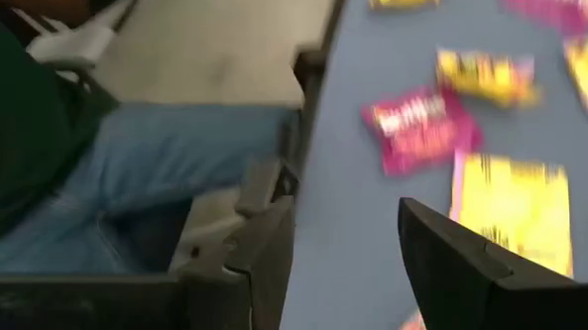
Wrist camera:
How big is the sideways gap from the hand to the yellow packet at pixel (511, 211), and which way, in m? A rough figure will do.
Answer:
Estimate: 0.12 m right.
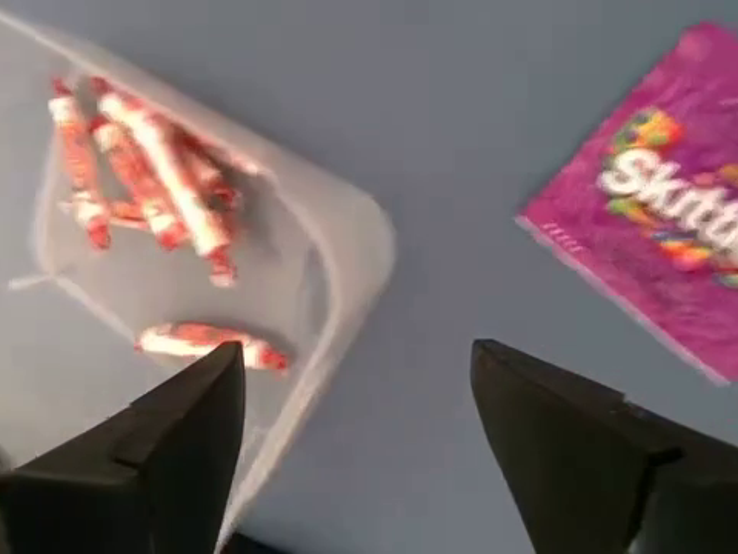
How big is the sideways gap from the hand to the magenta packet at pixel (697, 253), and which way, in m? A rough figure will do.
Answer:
Estimate: 0.10 m right.
